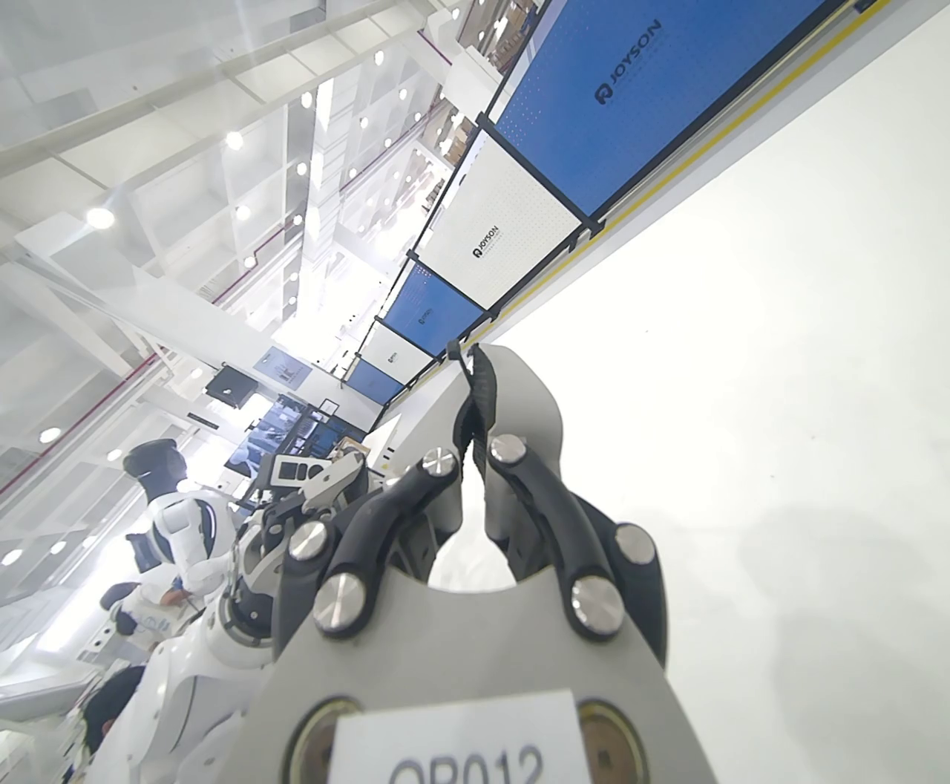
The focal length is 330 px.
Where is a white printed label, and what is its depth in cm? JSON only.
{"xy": [525, 739], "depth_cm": 4.2}
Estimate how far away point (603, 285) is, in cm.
49.2
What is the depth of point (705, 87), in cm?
129.1
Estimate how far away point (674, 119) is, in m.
1.391
